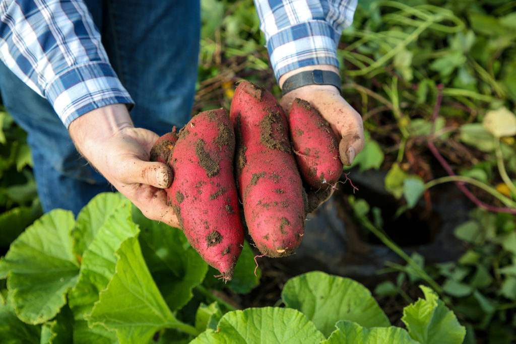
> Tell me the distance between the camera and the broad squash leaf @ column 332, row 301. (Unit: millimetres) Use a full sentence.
From the lens, the broad squash leaf @ column 332, row 301 is about 617 mm away.
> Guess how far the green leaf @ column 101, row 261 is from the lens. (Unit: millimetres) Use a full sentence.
The z-distance from the camera to the green leaf @ column 101, row 261 is 608 mm.
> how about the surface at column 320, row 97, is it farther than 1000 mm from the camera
No
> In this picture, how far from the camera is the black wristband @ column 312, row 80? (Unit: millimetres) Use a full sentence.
The distance from the camera to the black wristband @ column 312, row 80 is 562 mm.
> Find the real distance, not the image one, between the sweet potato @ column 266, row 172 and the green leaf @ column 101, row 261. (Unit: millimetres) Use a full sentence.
distance from the sweet potato @ column 266, row 172 to the green leaf @ column 101, row 261 is roughly 261 mm
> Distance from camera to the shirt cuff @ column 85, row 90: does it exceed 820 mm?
No
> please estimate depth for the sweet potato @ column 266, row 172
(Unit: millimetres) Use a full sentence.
The camera is separated from the sweet potato @ column 266, row 172 by 497 mm.
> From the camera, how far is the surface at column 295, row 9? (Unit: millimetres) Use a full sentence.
From the viewpoint of this photo, the surface at column 295, row 9 is 556 mm away.
